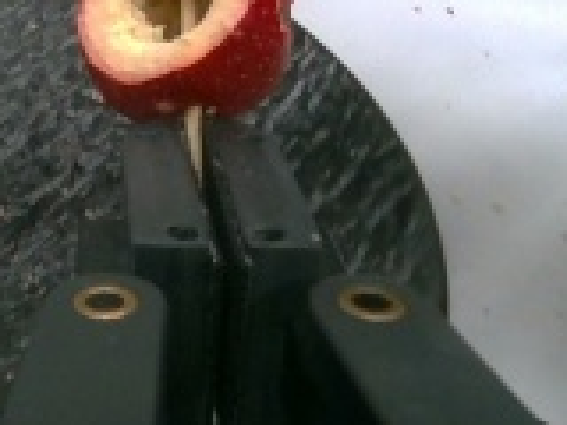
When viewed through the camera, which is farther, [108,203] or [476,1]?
[476,1]

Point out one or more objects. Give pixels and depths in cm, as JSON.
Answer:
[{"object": "cored red fruit", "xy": [186, 15], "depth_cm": 10.0}]

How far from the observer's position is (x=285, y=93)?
0.22 meters

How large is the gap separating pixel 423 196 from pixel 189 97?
0.368 ft

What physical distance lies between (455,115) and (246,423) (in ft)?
0.67

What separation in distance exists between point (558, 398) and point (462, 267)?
0.126 feet

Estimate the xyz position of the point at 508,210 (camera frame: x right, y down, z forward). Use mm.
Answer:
(64, -1, 245)

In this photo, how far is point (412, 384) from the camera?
0.07 meters

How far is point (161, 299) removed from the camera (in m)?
0.07

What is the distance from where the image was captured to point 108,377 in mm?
62

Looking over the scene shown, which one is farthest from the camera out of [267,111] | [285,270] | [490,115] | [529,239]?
[490,115]

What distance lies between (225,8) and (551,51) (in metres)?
0.25

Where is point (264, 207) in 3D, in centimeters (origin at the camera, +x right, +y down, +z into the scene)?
(-0.2, -0.1, 8.4)

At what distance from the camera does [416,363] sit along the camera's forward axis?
0.07m

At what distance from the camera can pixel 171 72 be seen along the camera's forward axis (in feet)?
0.31

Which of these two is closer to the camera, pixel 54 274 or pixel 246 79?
pixel 246 79

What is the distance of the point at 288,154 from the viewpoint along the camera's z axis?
207 mm

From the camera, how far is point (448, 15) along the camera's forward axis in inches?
12.39
